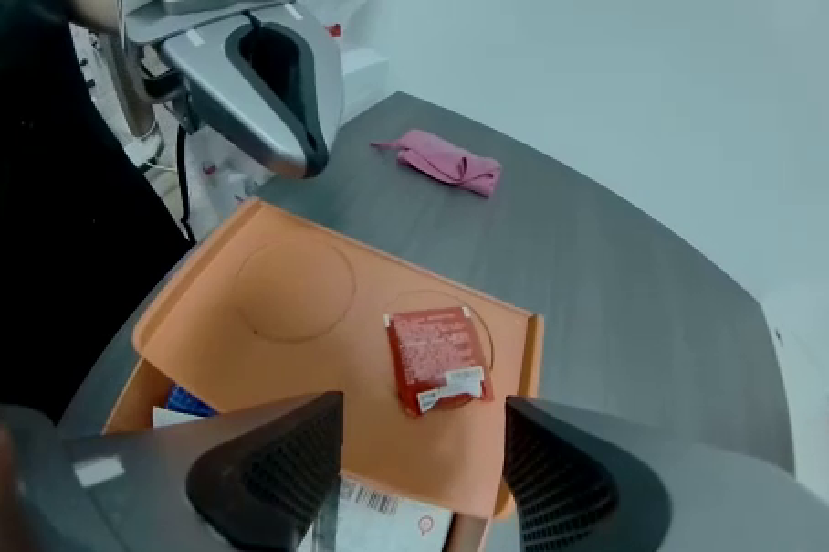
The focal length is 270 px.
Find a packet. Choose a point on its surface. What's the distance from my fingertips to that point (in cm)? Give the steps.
Where the fingertips would meet: at (412, 397), depth ≈ 10.7 cm
Packet: at (437, 357), depth ≈ 16.0 cm
Forward = object depth - fingertip depth = 16.0 - 10.7 = 5.3 cm
Right of the fingertips ≈ 1.2 cm
Down from the fingertips ≈ 0.1 cm
Distance = √(forward² + right² + down²) = √(5.3² + 1.2² + 0.1²) = 5.4 cm
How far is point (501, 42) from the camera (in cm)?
41.8
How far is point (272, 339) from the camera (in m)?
0.15
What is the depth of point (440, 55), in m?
0.47
